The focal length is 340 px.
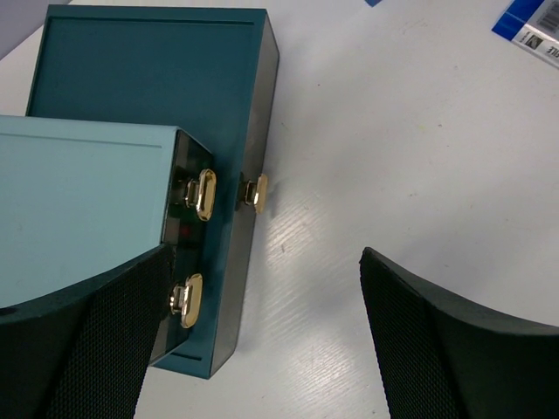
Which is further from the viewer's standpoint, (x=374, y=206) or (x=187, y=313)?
(x=374, y=206)

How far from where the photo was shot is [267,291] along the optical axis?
14.39 inches

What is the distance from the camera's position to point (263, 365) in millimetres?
359

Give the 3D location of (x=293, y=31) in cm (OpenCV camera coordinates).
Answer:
(1.8, -20.5, 38.8)

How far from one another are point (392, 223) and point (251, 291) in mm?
165

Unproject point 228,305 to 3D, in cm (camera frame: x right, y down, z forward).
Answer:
(-4.6, 8.5, 31.2)

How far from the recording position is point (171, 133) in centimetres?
23.3

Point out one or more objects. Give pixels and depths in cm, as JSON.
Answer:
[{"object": "box", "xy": [149, 71], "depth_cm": 32.3}]

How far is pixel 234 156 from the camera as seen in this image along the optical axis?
0.987 ft

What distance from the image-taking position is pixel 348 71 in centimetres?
37.2

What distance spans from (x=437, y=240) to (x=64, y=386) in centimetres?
33.6

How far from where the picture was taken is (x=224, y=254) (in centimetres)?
29.3

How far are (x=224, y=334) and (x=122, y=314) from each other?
22.6 cm

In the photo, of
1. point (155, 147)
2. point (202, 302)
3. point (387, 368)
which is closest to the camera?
point (387, 368)

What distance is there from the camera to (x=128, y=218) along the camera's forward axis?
23.3cm

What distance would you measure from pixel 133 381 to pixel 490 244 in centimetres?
33.7

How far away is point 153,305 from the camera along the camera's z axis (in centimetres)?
12.8

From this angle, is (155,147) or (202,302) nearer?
(155,147)
